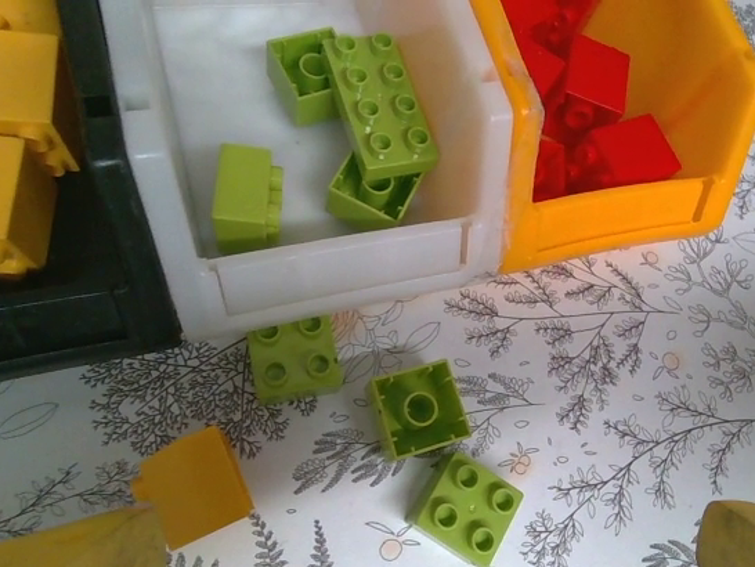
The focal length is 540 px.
To crop away whatever lies beyond the red lego at (628, 152), on the side opposite the orange-yellow brick at (191, 480), which edge of the image would you trim, left or right? -> right
If this photo were mirrored left to right, would the red lego at (628, 152) end up on the left half? -> yes
Would a robot be mistaken if it reported that the orange-yellow brick at (191, 480) appears right of the light green lego at (465, 508) in the camera image? -> yes
At a constant speed, which of the orange-yellow brick at (191, 480) or the red lego at (628, 152) would the camera reach sooner if heading straight for it? -> the orange-yellow brick
If I pad the canvas so the white bin at (195, 90) ends up centred, which side needs no padding, right or left? -> right
